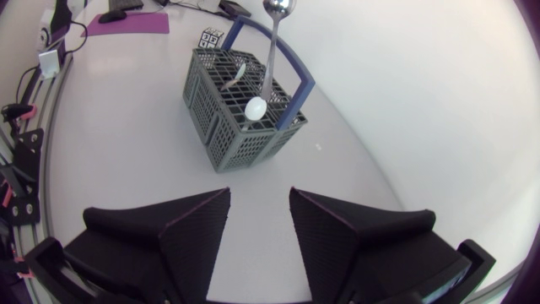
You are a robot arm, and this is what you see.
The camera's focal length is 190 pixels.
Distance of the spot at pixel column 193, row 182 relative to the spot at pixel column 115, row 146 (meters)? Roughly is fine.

Approximately 0.16 m

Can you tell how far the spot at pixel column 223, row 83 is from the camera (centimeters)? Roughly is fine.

Approximately 29 cm

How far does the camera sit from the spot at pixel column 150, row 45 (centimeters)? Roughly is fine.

Approximately 46 cm

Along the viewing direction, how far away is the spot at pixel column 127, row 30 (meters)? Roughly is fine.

Approximately 0.46 m

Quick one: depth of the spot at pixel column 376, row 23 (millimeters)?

Approximately 521 mm

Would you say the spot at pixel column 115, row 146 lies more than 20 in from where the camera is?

No

